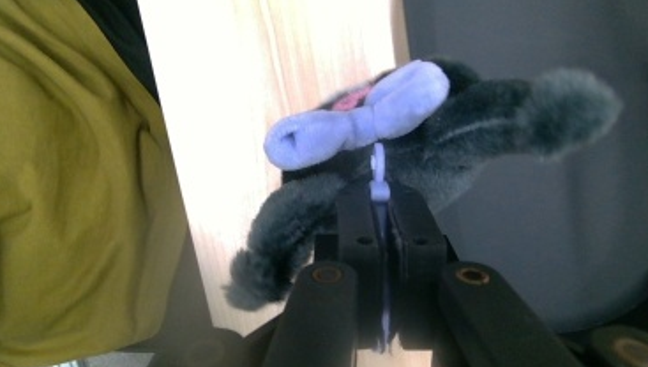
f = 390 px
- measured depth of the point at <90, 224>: 32 centimetres.
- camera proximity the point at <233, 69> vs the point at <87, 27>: The point at <233, 69>.
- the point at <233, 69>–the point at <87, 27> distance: 17 centimetres.
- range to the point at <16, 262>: 31 centimetres.
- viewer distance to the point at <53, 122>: 31 centimetres.
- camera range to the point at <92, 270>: 32 centimetres.
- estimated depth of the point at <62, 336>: 34 centimetres.
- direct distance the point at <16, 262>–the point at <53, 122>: 11 centimetres.
